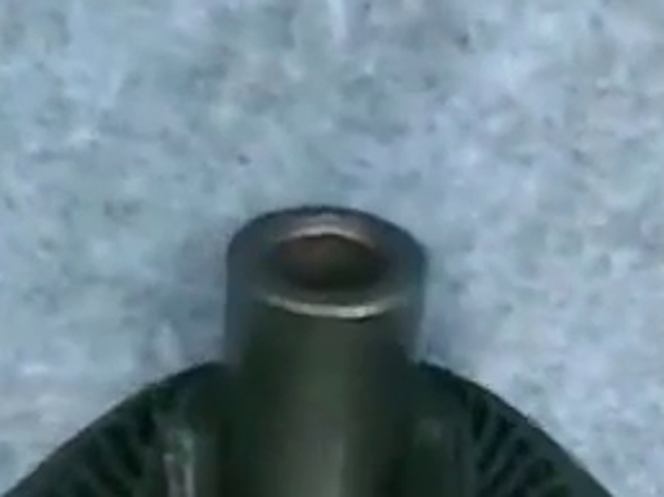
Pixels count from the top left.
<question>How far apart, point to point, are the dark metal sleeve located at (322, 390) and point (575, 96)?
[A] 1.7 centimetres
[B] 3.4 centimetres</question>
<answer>B</answer>
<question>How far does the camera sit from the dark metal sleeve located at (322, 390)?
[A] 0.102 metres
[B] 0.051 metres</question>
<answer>A</answer>
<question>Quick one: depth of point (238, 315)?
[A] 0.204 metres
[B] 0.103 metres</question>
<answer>B</answer>
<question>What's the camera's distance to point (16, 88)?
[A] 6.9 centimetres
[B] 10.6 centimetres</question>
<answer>B</answer>
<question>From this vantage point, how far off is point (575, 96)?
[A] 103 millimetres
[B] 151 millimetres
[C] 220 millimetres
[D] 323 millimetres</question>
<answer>A</answer>
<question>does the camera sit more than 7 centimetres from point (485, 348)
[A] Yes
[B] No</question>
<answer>A</answer>
